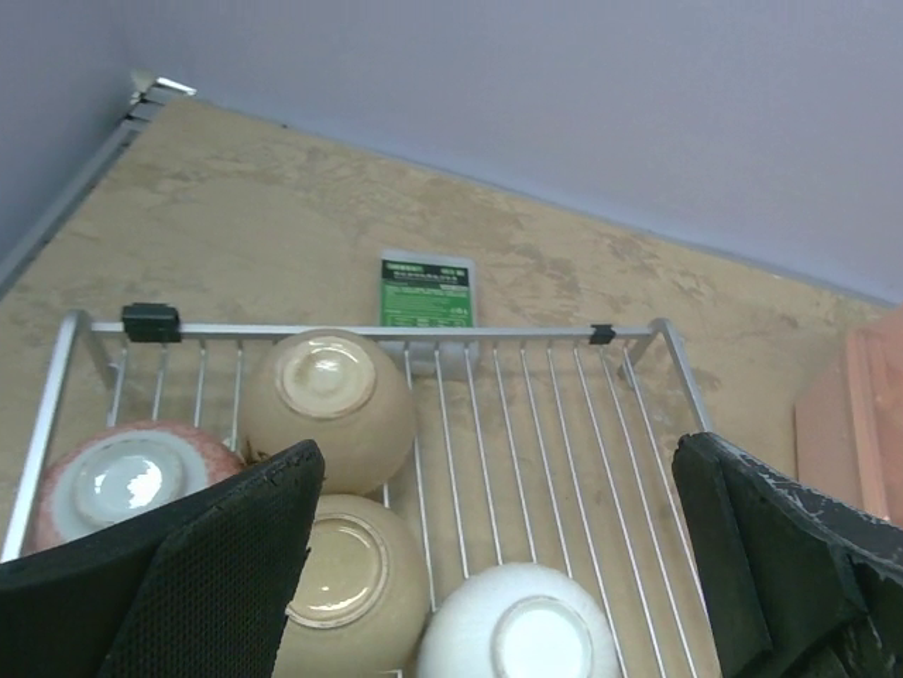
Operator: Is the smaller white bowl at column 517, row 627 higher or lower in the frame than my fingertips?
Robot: lower
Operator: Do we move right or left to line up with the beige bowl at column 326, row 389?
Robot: left
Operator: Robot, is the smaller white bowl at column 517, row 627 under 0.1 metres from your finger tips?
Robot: no
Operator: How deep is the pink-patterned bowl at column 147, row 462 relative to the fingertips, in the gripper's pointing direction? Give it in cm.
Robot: about 8.6 centimetres
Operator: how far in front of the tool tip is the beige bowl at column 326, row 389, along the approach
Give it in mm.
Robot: about 143 millimetres
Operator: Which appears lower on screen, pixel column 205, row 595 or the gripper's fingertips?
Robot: pixel column 205, row 595
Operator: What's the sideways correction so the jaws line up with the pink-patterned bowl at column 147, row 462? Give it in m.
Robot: left: 0.200 metres
